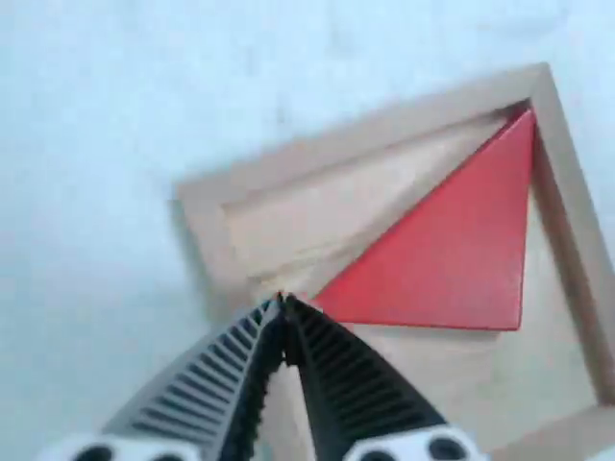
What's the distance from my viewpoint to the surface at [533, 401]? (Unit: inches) 5.3 in
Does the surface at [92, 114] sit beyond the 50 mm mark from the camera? Yes
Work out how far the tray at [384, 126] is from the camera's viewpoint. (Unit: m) 0.120 m
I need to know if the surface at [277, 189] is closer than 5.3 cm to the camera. No
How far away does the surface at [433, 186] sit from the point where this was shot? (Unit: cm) 12.5 cm
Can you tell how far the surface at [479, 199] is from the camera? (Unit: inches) 4.9 in
